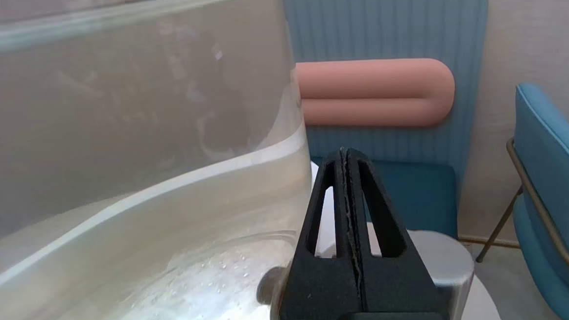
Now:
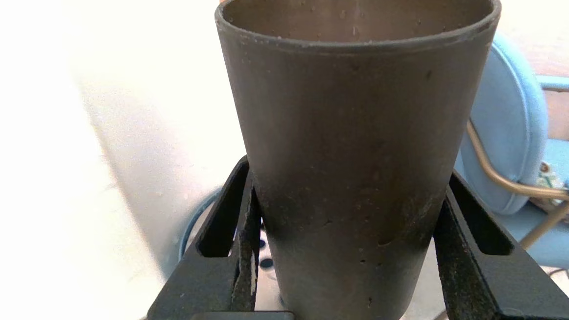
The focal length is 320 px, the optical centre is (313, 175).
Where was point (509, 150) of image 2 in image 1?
out of view
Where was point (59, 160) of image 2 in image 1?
out of view
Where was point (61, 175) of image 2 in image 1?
out of view
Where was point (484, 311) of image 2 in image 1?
on the gripper
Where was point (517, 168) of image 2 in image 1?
out of view
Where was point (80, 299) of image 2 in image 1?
out of view
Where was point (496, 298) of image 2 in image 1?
on the gripper
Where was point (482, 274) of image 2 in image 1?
on the gripper
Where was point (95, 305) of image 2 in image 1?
out of view
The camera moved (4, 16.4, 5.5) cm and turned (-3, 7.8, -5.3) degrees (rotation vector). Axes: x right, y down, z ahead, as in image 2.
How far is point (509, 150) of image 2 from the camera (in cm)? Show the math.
In image 1: out of view, so can't triangulate
Depth by eye: about 53.8 cm
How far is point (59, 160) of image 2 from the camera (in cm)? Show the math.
In image 1: out of view, so can't triangulate
Depth by eye: about 12.0 cm
